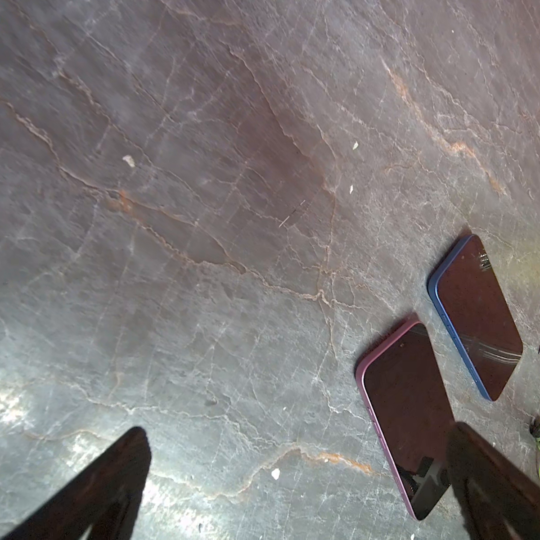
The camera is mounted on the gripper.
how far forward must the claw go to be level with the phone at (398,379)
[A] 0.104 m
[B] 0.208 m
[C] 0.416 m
[A]
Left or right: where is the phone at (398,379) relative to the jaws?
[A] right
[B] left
[A]
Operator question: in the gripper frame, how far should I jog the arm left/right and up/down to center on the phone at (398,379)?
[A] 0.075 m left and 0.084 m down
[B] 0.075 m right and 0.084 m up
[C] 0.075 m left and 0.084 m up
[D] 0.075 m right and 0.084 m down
[D]
